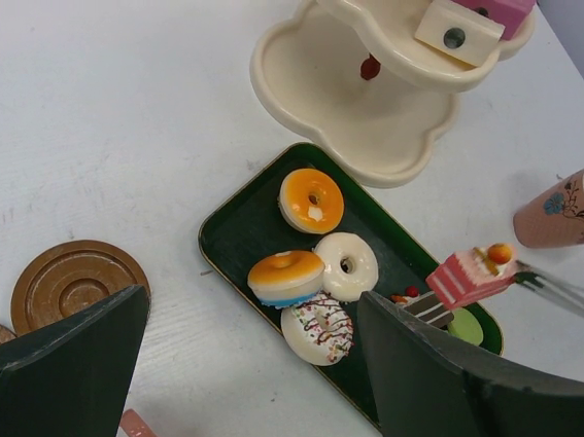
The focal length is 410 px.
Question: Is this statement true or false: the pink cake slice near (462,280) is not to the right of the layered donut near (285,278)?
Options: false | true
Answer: false

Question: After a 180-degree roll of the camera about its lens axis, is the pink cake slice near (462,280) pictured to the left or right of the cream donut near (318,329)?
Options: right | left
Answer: left

